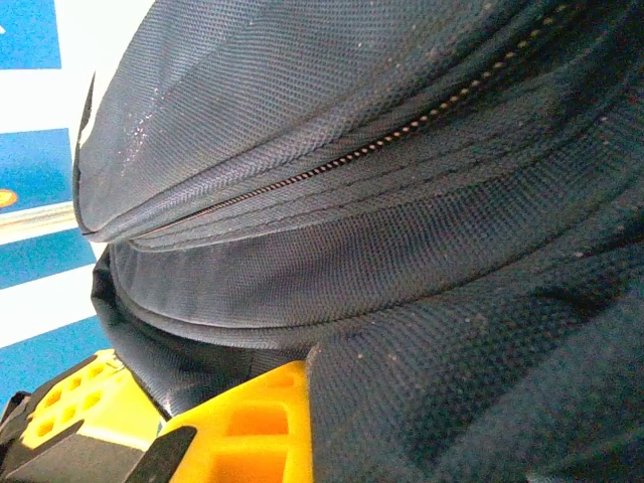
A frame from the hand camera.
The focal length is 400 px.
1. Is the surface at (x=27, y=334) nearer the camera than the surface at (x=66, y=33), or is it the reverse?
the surface at (x=66, y=33)
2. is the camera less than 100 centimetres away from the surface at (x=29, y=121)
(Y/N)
Y
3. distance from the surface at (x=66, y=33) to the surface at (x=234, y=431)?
64.1 centimetres
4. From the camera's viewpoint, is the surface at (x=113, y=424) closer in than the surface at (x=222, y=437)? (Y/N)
N
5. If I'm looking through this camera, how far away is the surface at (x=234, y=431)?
6.5 centimetres
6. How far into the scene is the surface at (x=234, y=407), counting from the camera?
7.0 centimetres
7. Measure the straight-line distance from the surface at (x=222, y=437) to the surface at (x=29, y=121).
74.7 centimetres
